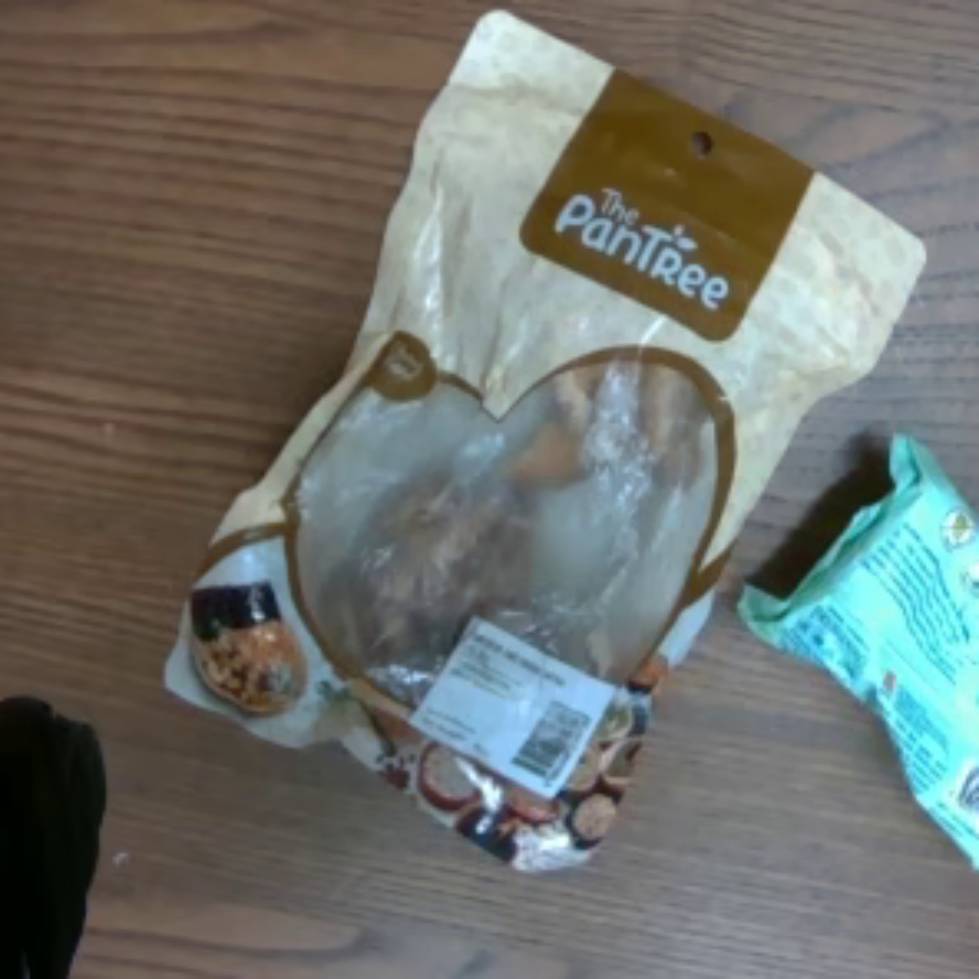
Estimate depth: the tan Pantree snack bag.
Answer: 305 millimetres
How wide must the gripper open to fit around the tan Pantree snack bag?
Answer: 129 millimetres
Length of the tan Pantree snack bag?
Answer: 217 millimetres
